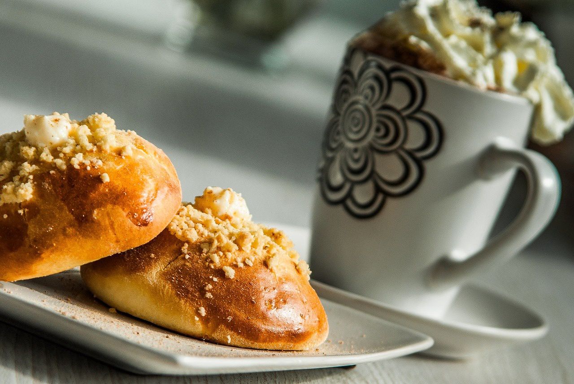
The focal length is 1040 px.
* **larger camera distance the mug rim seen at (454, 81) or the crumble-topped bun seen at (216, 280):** the mug rim
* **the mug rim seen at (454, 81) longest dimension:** 87 mm
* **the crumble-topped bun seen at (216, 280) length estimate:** 85 mm
